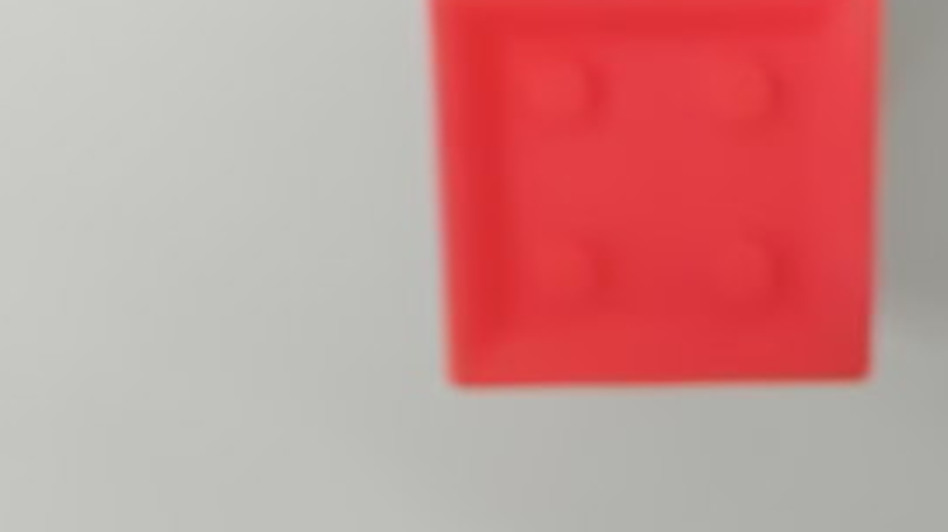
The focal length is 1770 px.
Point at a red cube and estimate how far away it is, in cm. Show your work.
Pixel: (652, 57)
Edge pixels: (444, 139), (877, 133)
Apparent size = √((877 - 444)² + (139 - 133)²) = 433 px
Actual size ≈ 5.3 cm
Distance from the camera = focal length · actual size / apparent size = 1770 · 5.3 / 433 = 21.7 cm
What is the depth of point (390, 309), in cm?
33.1
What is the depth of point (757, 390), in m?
0.335
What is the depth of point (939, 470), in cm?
34.0
